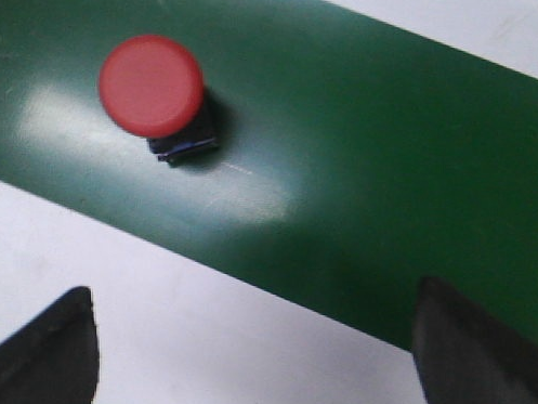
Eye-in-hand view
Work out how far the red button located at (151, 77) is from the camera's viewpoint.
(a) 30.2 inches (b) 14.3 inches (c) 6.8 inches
c

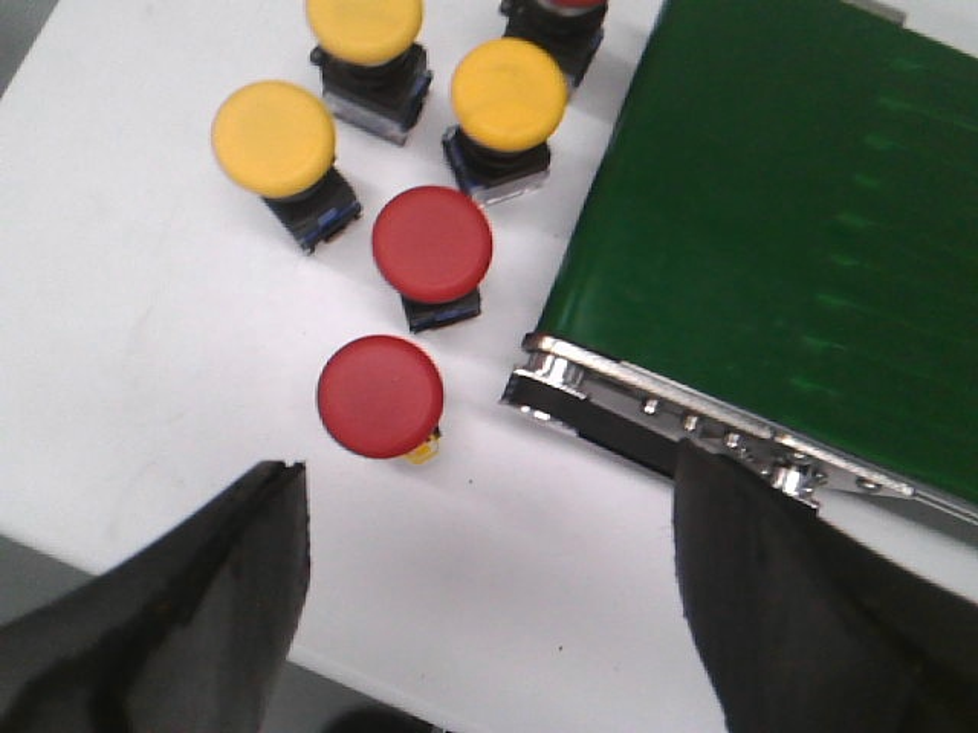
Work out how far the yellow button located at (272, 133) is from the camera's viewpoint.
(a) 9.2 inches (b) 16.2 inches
a

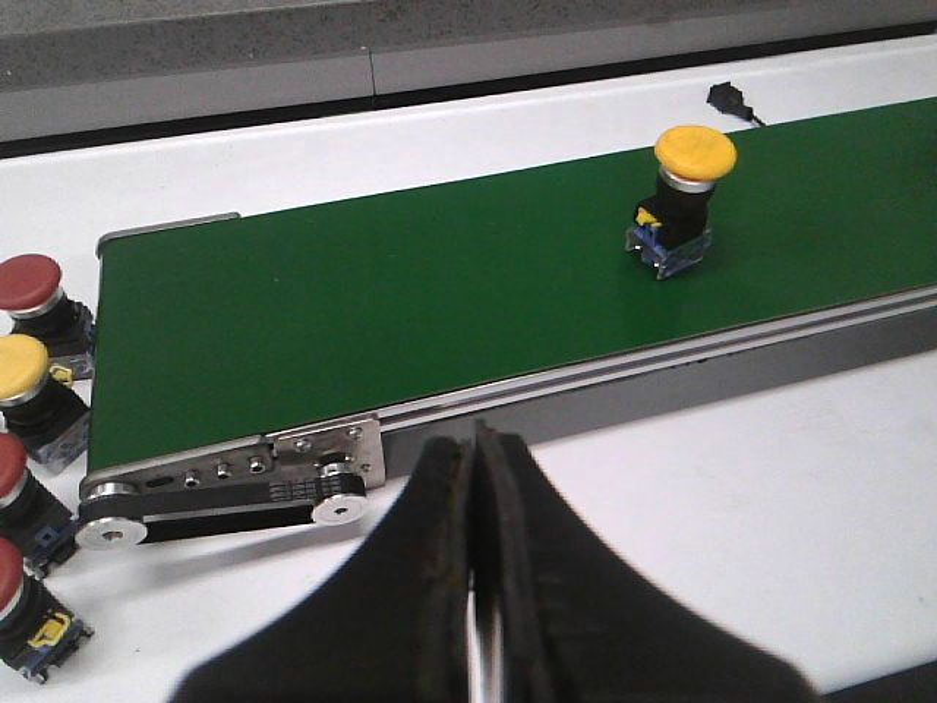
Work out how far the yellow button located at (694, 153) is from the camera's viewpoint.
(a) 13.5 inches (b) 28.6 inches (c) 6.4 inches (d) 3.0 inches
a

